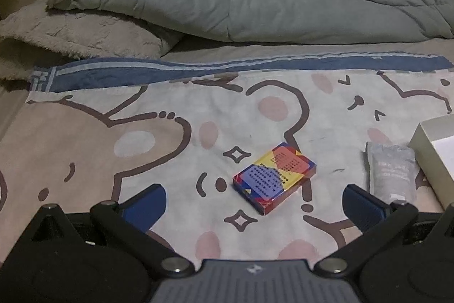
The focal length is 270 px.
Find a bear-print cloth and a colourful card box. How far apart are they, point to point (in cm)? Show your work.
Bear-print cloth: at (190, 121), depth ≈ 40.1 cm
Colourful card box: at (274, 177), depth ≈ 32.1 cm
Difference across the image ≈ 14.0 cm
Depth difference = 40.1 − 32.1 = 8.0 cm
Distance = √(difference across the image² + depth difference²) = √(14.0² + 8.0²) = 16.1 cm
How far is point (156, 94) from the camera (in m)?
0.44
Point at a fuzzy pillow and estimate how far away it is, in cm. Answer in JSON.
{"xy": [72, 35], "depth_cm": 42.5}
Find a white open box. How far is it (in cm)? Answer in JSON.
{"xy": [430, 149], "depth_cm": 30.7}
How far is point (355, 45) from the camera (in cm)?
62.0
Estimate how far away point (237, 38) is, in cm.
59.6
